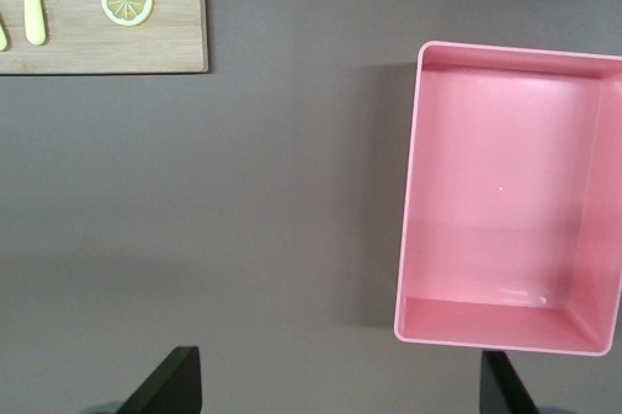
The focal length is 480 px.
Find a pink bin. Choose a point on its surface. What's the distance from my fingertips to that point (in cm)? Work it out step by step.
Where the fingertips would meet: at (344, 359), depth ~ 16.4 cm
Pink bin: at (530, 137), depth ~ 59.0 cm
Ahead = object depth - fingertip depth = 59.0 - 16.4 = 42.6 cm
Right of the fingertips ~ 20.1 cm
Down from the fingertips ~ -11.9 cm
Total distance = sqrt(ahead**2 + right**2 + down**2) = sqrt(42.6**2 + 20.1**2 + (-11.9)**2) = 48.6 cm
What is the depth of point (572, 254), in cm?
61.3
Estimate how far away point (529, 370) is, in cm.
63.7
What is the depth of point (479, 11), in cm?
56.5
